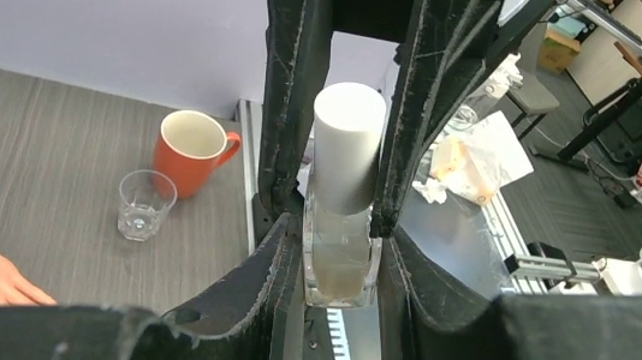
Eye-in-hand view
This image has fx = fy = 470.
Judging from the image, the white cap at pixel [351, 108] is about 3.1 centimeters long.
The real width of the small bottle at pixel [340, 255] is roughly 1.6 centimeters.
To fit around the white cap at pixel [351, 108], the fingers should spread 1.4 centimeters.
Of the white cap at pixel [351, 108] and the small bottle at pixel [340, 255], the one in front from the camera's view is the white cap.
